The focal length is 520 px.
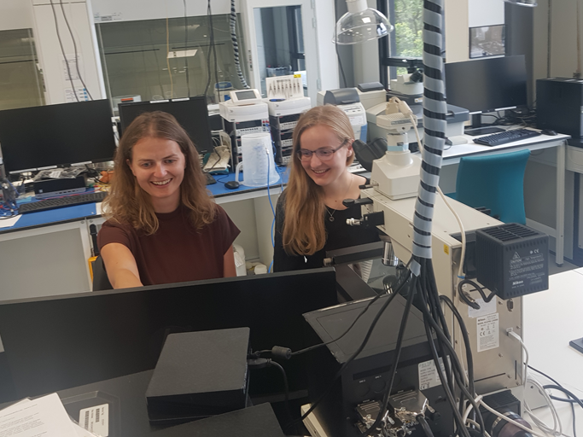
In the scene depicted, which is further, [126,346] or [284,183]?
[284,183]

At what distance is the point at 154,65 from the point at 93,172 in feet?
6.85

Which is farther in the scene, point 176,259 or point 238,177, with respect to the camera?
point 238,177

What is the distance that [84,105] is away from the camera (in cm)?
296

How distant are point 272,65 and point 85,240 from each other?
10.7 feet

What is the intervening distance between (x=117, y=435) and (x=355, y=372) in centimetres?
33

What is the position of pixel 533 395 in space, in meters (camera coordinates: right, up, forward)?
(0.49, -0.36, 1.08)

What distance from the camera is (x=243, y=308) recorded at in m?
0.80

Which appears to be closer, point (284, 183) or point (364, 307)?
point (364, 307)

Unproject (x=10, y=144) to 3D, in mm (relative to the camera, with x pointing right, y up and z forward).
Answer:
(-1589, 418, 2888)

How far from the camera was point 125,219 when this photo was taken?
1.72 metres

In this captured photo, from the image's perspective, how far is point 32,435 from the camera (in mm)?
560

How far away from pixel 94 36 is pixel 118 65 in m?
0.75

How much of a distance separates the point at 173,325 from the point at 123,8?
4.41m

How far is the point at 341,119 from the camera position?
74.5 inches

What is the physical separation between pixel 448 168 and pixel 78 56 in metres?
2.97

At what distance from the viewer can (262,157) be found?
2.96 meters

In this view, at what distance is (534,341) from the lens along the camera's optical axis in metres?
1.34

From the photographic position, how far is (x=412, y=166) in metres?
1.10

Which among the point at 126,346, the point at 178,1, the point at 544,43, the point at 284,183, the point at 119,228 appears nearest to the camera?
the point at 126,346

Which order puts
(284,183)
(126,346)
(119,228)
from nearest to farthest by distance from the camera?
(126,346) → (119,228) → (284,183)

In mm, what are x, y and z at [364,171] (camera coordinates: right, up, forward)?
(414, 266, 3011)

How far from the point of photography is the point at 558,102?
344cm
